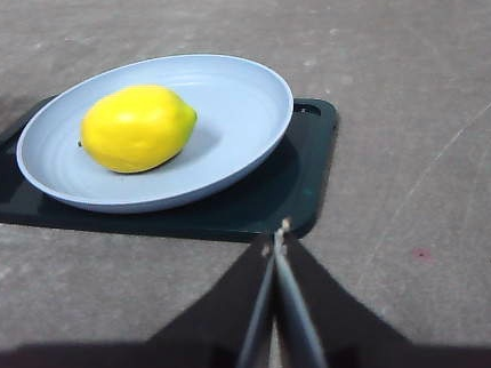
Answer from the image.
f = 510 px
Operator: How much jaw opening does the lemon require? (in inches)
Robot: 2.7 in or so.
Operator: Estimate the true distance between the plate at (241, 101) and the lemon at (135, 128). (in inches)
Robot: Somewhere around 4.3 in.
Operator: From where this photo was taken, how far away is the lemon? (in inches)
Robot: Approximately 13.2 in.
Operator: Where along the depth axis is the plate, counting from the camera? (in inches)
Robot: Close to 16.5 in.
